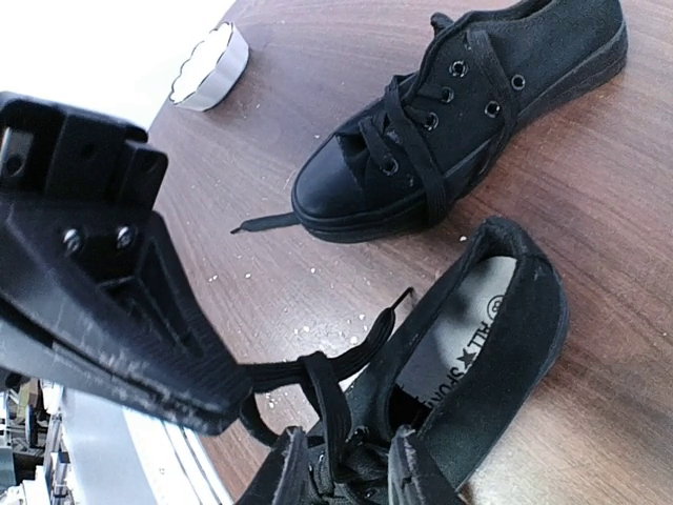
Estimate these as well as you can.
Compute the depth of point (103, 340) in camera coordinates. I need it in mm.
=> 69
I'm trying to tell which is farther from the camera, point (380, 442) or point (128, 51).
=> point (128, 51)
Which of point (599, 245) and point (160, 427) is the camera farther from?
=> point (160, 427)
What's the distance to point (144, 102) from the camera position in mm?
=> 617
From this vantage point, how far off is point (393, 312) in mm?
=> 201
